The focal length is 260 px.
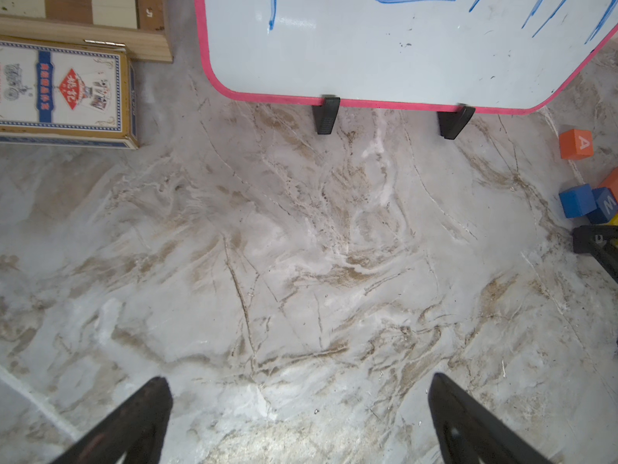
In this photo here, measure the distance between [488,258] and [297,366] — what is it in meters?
0.221

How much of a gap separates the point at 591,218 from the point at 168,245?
1.528ft

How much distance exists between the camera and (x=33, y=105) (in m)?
0.162

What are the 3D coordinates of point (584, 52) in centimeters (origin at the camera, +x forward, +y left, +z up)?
(24.6, -24.2, 14.8)

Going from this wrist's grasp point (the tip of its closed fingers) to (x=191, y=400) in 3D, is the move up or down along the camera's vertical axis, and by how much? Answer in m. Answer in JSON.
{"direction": "down", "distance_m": 0.063}

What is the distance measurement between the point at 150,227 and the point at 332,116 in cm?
16.6

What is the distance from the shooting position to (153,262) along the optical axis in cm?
18.8

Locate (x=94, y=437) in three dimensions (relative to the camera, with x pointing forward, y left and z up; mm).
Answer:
(63, 55, -49)

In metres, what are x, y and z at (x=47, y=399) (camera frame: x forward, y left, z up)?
(0.162, 0.173, -0.103)

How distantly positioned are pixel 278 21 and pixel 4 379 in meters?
0.276

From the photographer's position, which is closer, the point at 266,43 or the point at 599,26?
the point at 266,43

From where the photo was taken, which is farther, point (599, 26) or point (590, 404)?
point (590, 404)

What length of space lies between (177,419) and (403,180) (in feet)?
0.873

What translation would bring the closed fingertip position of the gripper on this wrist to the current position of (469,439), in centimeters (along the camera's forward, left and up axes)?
(-2.1, -4.8, 0.0)

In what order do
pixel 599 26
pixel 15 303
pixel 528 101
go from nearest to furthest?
pixel 15 303, pixel 599 26, pixel 528 101

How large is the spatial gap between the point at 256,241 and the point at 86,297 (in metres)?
0.123

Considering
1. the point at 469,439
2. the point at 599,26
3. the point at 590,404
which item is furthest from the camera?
the point at 590,404

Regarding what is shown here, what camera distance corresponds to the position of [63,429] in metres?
0.163

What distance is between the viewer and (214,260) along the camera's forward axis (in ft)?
0.659

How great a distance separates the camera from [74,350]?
0.169 meters

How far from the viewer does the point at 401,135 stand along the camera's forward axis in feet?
0.860

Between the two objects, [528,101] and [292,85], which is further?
[528,101]

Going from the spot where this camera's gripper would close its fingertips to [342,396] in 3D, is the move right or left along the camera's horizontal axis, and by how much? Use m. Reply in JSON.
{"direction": "right", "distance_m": 0.032}

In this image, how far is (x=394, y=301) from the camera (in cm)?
24.3

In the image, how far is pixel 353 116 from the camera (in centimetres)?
24.9

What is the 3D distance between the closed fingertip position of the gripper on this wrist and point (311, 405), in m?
0.143

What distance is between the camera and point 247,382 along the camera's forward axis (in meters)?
0.199
